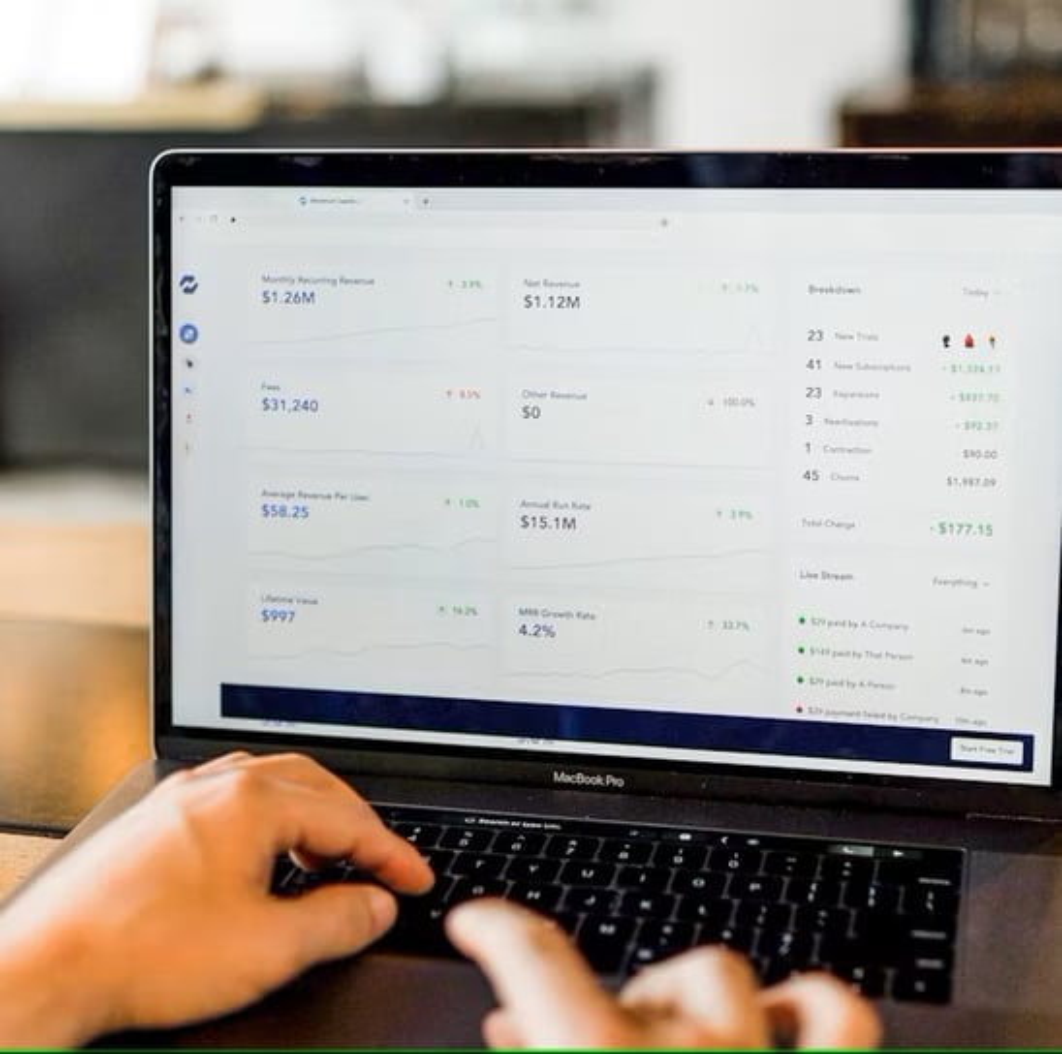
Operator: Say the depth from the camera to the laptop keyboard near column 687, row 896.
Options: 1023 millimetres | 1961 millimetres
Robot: 1023 millimetres
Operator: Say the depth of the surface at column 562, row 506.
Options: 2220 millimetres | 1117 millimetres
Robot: 1117 millimetres
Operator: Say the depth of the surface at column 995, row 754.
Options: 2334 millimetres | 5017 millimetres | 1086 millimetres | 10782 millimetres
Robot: 1086 millimetres
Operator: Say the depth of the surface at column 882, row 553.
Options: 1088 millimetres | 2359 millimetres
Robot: 1088 millimetres
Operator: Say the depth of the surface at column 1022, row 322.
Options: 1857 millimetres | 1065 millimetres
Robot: 1065 millimetres
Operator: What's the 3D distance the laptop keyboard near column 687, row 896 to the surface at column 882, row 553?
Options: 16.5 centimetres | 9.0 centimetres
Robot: 16.5 centimetres
